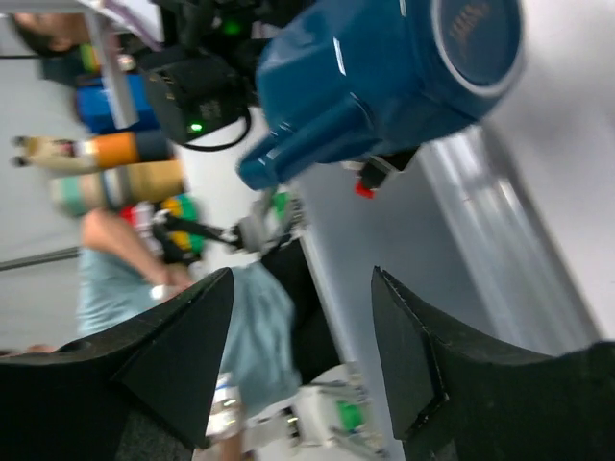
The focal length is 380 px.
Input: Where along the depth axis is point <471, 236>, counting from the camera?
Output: 394 millimetres.
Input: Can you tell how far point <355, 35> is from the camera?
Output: 132 millimetres.
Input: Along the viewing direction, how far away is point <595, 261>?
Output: 282 millimetres.
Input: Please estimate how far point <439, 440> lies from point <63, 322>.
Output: 2586 millimetres.
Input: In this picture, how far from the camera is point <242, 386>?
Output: 1028 millimetres.
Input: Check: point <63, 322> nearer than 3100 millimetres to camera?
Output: Yes.
